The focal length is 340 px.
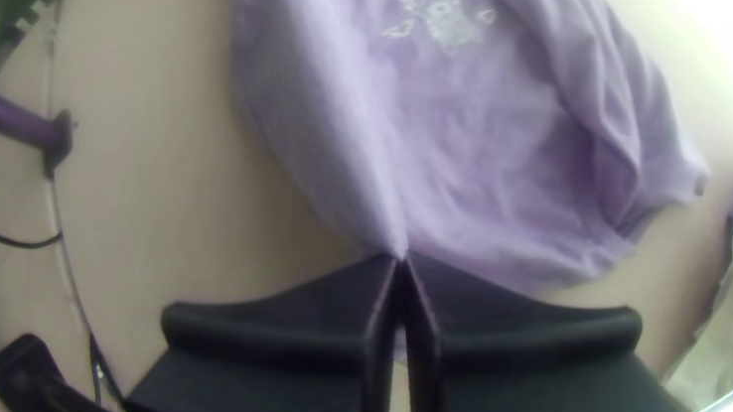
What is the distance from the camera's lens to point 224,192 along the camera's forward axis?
199mm

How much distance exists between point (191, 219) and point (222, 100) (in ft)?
0.263

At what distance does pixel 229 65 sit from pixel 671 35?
0.380 meters

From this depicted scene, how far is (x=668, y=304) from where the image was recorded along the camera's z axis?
0.169 meters

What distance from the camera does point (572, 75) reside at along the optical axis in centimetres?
16.5

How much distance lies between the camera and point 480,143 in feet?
0.595

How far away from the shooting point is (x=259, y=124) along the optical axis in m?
0.197

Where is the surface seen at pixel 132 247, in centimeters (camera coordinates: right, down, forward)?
(-16.8, 3.4, 20.1)

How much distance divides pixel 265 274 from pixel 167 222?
79 millimetres

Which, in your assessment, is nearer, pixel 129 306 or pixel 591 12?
pixel 591 12

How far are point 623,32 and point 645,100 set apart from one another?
0.051 metres

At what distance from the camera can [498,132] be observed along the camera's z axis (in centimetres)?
18.0

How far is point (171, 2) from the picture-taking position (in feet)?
0.723

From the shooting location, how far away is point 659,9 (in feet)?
0.625

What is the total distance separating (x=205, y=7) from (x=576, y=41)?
27.2 centimetres

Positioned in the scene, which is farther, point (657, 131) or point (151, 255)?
point (151, 255)

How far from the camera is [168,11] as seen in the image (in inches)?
8.64

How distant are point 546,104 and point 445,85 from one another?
0.063 metres

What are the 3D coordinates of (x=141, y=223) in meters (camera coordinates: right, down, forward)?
(-0.158, 0.017, 0.202)

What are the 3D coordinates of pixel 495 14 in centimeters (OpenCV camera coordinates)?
(8.1, -12.2, 18.2)
